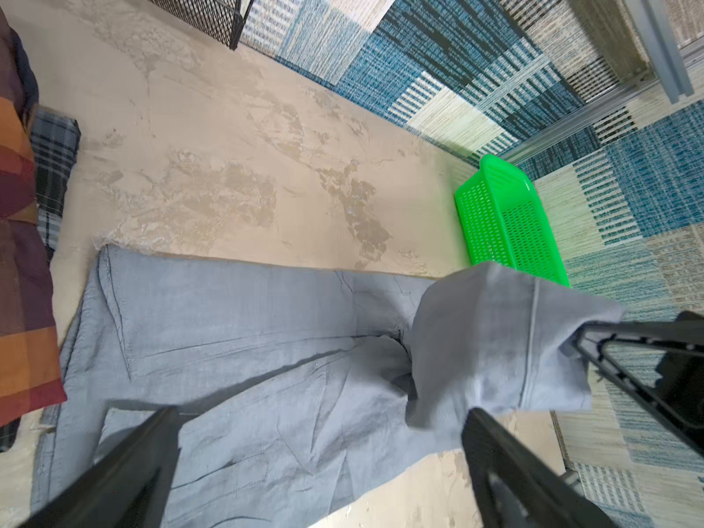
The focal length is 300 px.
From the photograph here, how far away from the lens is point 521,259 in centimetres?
80.1

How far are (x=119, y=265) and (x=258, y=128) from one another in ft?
0.873

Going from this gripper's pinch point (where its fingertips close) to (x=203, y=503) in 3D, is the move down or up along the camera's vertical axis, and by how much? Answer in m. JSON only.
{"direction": "down", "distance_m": 0.151}

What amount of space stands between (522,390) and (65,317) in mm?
366

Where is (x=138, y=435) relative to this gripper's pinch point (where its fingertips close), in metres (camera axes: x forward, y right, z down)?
(-0.021, -0.046, -0.005)

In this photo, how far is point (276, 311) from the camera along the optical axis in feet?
1.173

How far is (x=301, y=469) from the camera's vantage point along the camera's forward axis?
31.9 cm

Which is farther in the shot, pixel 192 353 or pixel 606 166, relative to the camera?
pixel 606 166

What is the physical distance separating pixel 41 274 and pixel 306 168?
13.59 inches

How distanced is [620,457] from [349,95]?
0.891 meters

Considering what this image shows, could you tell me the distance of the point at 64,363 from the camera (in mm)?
223

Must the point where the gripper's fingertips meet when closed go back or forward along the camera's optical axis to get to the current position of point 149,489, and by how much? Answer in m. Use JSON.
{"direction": "back", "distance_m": 0.018}

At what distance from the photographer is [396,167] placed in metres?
0.625

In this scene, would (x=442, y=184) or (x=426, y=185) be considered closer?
(x=426, y=185)

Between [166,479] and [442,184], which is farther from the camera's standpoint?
[442,184]

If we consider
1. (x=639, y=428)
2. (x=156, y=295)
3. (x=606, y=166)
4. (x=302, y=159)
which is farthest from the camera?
(x=606, y=166)

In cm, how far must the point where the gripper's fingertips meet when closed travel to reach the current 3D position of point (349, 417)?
30.2

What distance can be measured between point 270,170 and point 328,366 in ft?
0.874

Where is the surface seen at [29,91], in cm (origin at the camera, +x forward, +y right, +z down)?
(19.8, -24.9, -12.5)

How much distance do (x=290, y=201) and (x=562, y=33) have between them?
58.8 cm

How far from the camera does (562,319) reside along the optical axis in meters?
0.210

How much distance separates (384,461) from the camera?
1.252 feet

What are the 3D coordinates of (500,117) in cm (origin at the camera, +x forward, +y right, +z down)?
(75.0, 35.5, -33.5)

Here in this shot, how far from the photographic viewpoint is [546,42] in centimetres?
59.0

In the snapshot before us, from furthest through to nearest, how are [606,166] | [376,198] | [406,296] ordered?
1. [606,166]
2. [376,198]
3. [406,296]

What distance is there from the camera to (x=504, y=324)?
23.0 cm

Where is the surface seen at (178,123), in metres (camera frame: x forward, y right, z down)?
(0.346, -0.219, -0.166)
